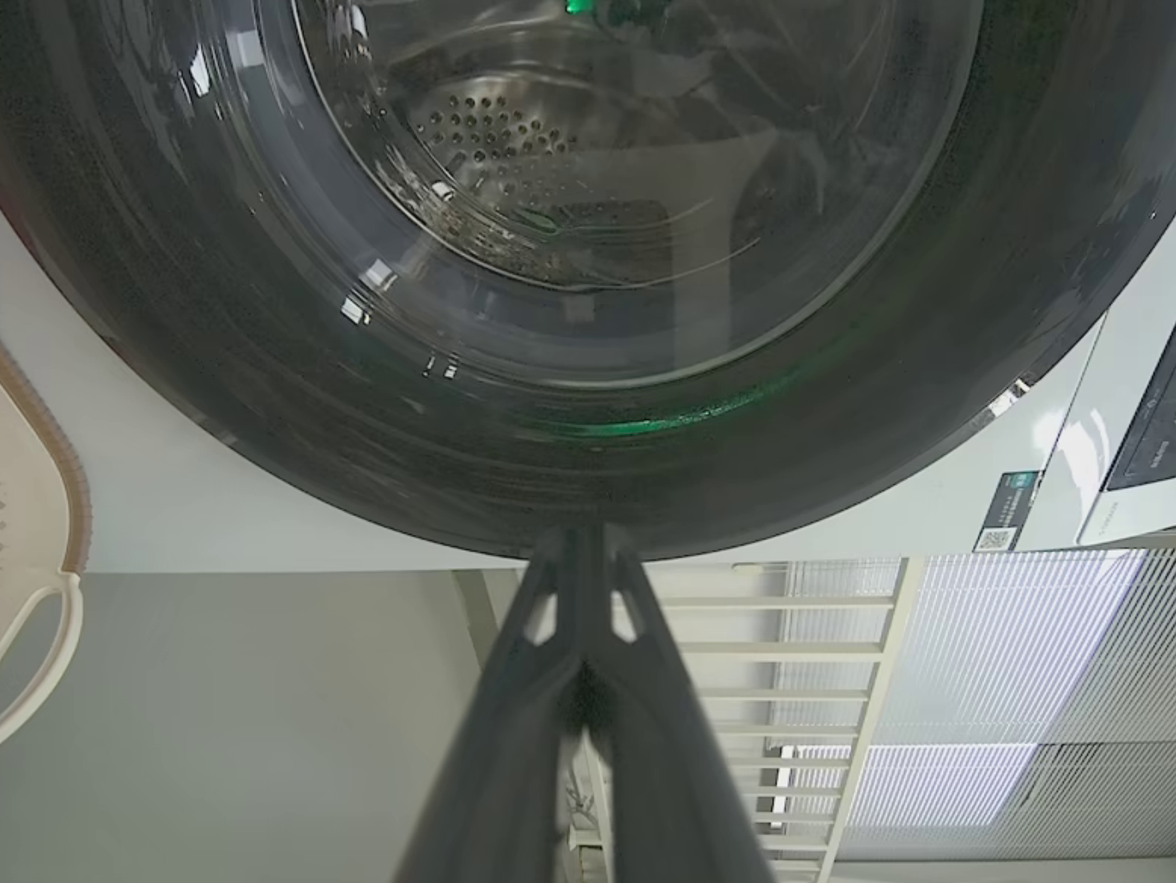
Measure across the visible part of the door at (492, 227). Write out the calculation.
Physical size ≈ 47.0 cm
Opposite edges: (15, 227), (1166, 227)
Apparent size = 1166 - 15 = 1151 px
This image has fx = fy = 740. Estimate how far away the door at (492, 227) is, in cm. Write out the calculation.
Distance from the camera = focal length × physical size / apparent size = 740 × 47.0 / 1151 = 30.2 cm
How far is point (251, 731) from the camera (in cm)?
83.8
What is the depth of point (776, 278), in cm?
36.0
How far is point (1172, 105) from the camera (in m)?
0.254
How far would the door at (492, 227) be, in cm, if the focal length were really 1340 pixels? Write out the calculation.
Distance from the camera = focal length × physical size / apparent size = 1340 × 47.0 / 1151 = 54.7 cm
